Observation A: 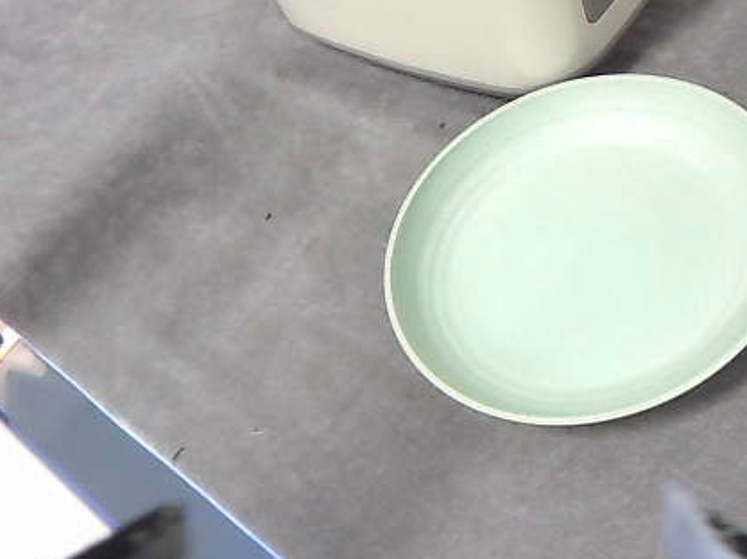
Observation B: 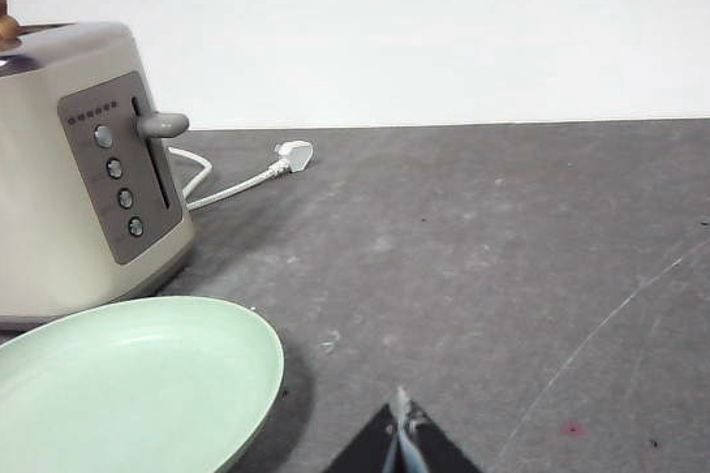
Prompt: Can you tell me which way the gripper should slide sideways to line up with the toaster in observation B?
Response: left

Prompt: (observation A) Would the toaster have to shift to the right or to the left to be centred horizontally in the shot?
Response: left

